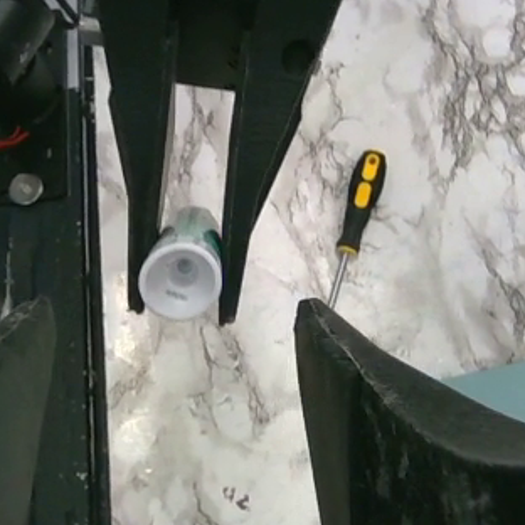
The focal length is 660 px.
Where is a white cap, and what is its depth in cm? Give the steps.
Position in the image: (182, 271)
Edge pixels: (138, 280), (221, 280)
Size in pixels = 221 - 138 = 83 px
True size ≈ 2.0 cm
Depth = focal length × true size / size in pixels = 660 × 2.0 / 83 = 15.9 cm
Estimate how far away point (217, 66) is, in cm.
20.8
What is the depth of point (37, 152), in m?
0.573
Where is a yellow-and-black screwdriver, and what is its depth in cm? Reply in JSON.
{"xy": [369, 175], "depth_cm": 50.1}
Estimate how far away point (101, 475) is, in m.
0.473
